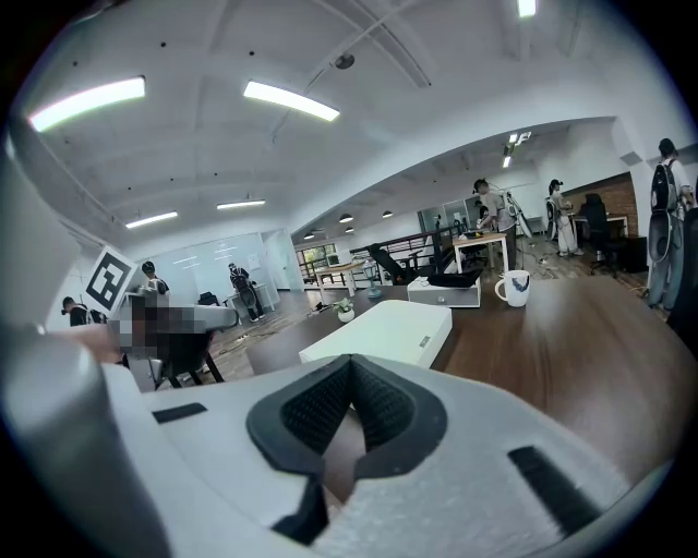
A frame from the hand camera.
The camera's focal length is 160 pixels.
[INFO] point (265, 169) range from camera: 361 cm
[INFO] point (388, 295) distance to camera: 79 cm
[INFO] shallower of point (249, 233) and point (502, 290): point (502, 290)
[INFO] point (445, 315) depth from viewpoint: 36 cm
